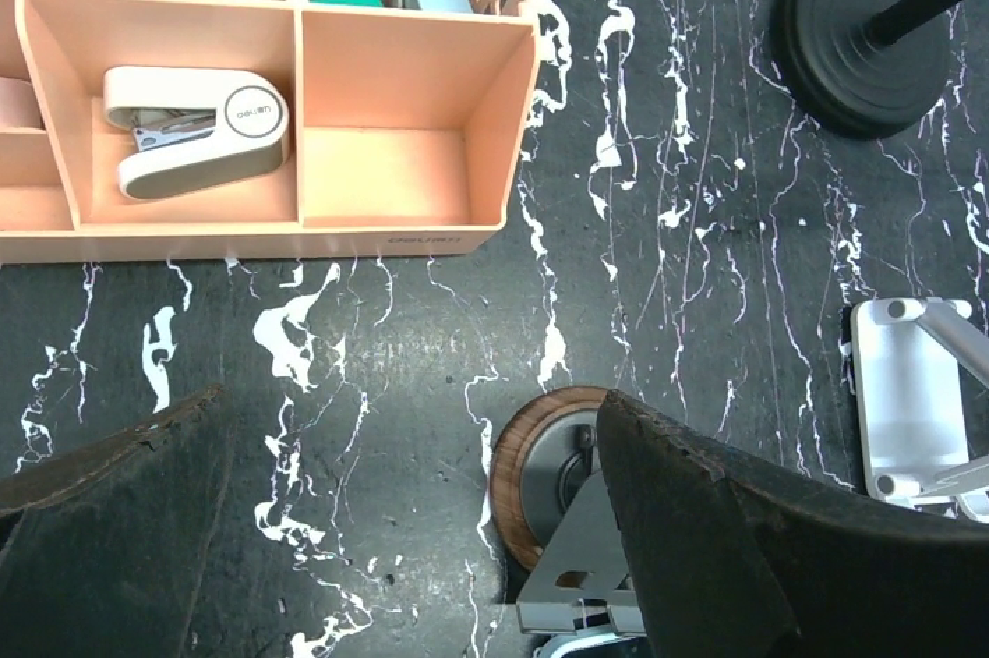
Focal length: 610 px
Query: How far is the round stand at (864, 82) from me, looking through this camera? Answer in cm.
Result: 33.4
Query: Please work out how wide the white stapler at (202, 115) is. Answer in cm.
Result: 5.7
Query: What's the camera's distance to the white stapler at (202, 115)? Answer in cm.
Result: 22.2
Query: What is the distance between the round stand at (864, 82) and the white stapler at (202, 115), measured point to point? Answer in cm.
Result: 35.2
